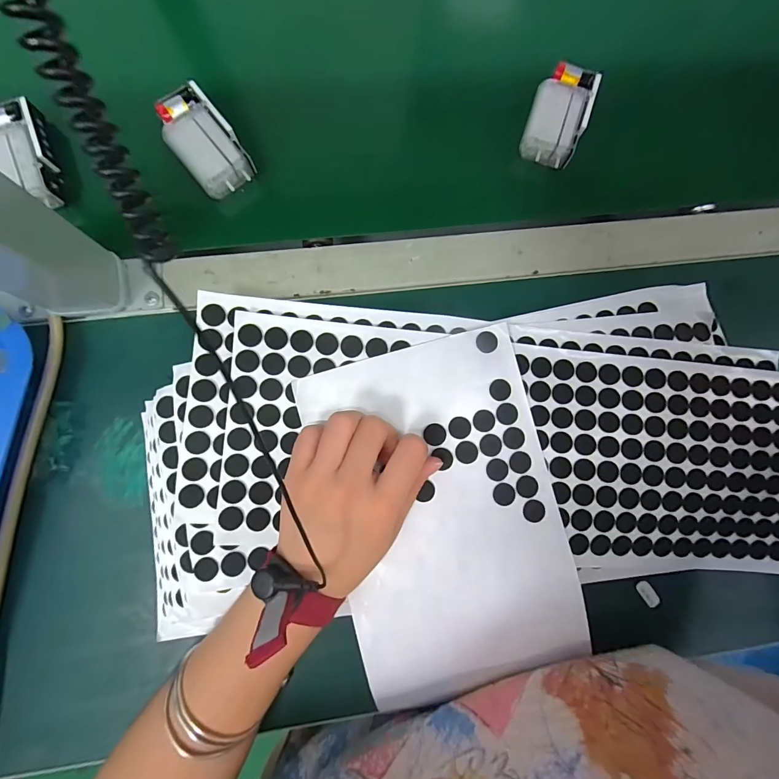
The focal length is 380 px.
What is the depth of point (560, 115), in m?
0.293
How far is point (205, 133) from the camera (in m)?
0.272
